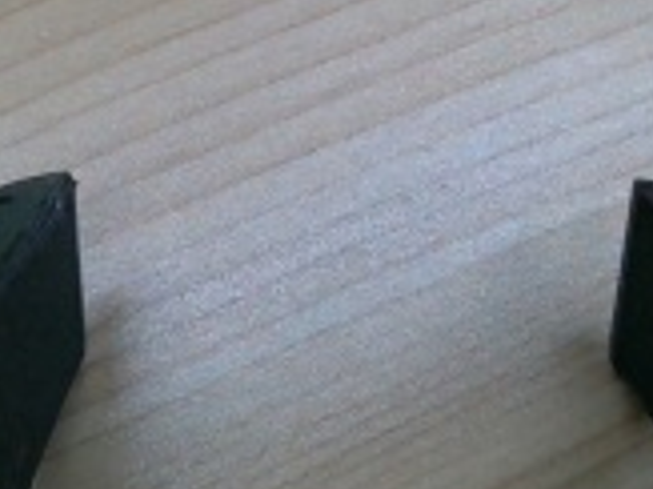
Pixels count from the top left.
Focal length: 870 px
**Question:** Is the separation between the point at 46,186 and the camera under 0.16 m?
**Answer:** yes

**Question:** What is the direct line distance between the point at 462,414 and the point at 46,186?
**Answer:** The distance separating the point at 462,414 and the point at 46,186 is roughly 0.056 m.

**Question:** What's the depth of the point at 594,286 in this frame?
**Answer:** From the lens, the point at 594,286 is about 0.116 m away.

